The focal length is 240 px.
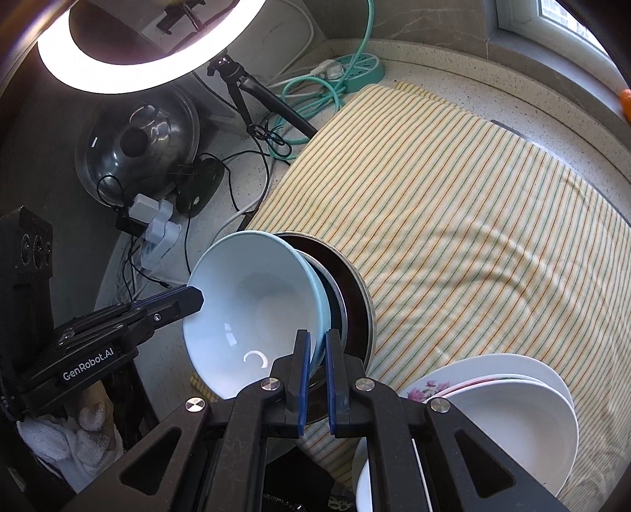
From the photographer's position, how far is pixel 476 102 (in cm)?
23.7

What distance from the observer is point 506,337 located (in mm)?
154

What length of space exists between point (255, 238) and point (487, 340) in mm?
196

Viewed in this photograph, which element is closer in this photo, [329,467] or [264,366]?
[264,366]

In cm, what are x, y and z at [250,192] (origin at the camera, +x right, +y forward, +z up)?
(-10.6, 36.3, 12.9)

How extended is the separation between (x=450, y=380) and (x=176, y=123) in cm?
64.2

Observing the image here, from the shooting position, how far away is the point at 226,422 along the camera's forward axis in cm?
6.5

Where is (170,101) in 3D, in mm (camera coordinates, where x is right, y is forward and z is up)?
(-335, 377, 396)

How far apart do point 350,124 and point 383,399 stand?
0.31 meters

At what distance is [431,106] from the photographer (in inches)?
9.13

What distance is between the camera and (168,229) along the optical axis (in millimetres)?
411

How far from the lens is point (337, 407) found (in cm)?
7.1

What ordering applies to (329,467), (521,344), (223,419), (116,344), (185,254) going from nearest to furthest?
(223,419) → (116,344) → (521,344) → (329,467) → (185,254)

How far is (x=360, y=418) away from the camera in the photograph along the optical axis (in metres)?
0.07

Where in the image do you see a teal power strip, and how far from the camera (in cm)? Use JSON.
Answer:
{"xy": [361, 69], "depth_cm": 30.5}

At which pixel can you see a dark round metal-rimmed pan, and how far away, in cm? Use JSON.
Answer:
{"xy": [357, 292], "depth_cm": 14.9}

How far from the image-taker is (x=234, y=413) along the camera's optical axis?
0.06 m

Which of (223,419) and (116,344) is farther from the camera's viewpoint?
(116,344)

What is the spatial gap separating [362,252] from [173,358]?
0.36 metres
